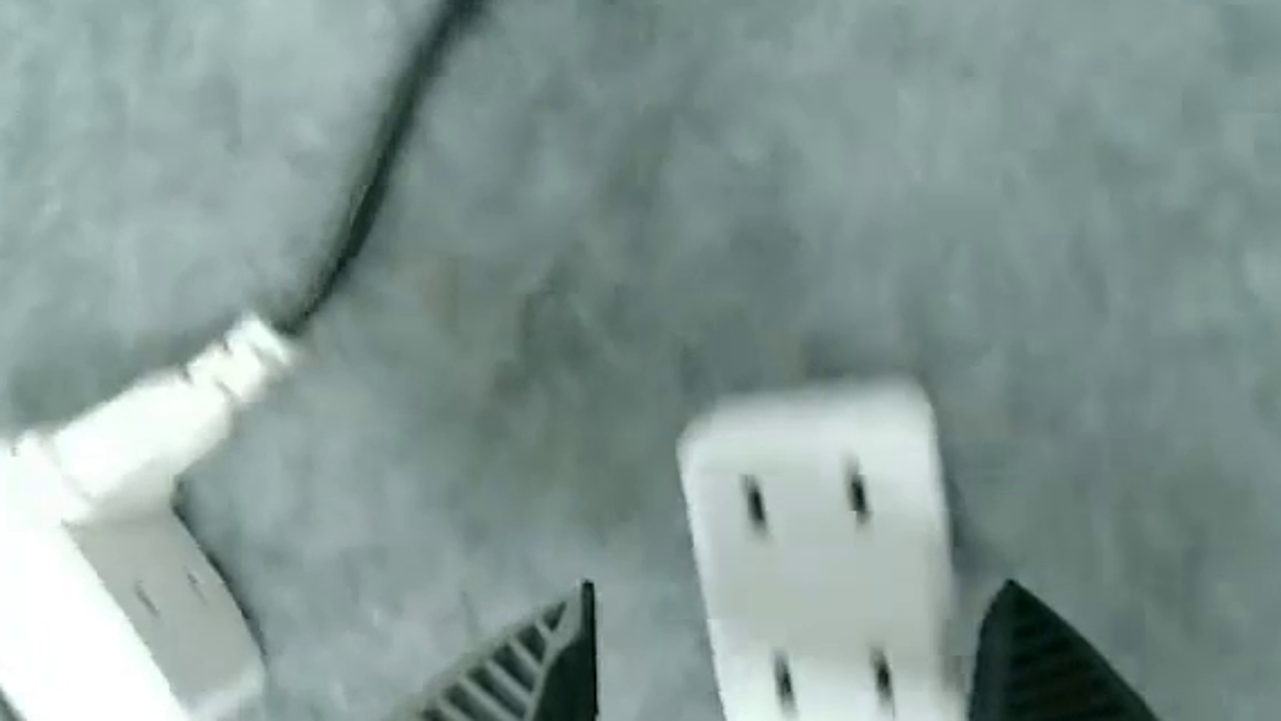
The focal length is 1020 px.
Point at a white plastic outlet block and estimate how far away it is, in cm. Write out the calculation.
Position in the image: (814, 484)
Edge pixels: (713, 639), (955, 606)
Span in pixels = sqrt((955 - 713)^2 + (639 - 606)^2) = 244 px
Actual span: about 3.0 cm
Depth = focal length * actual span / span in pixels = 1020 * 3.0 / 244 = 12.5 cm
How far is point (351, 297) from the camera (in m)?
0.15
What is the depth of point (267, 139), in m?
0.15
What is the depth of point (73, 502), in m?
0.14
